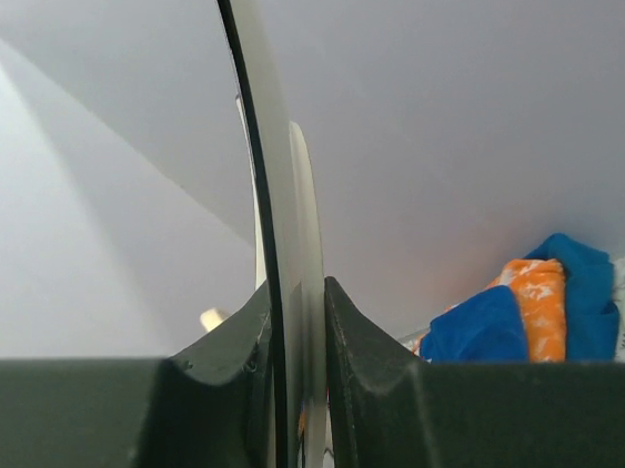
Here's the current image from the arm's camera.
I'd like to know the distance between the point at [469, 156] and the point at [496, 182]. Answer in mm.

56 mm

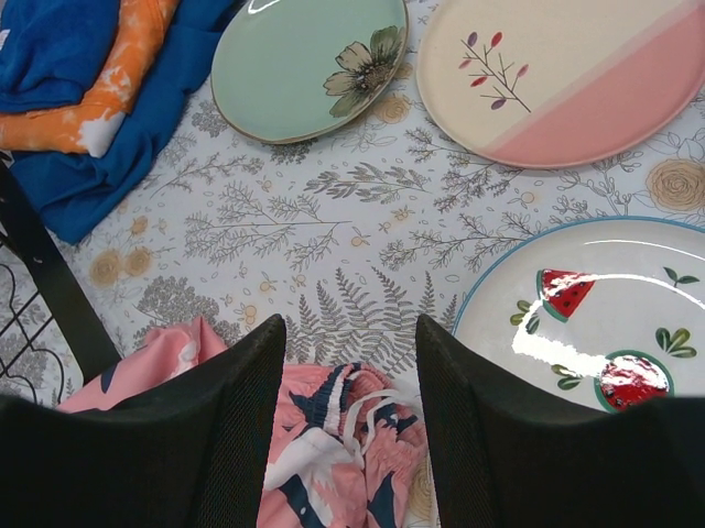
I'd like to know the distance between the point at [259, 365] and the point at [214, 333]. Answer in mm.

267 mm

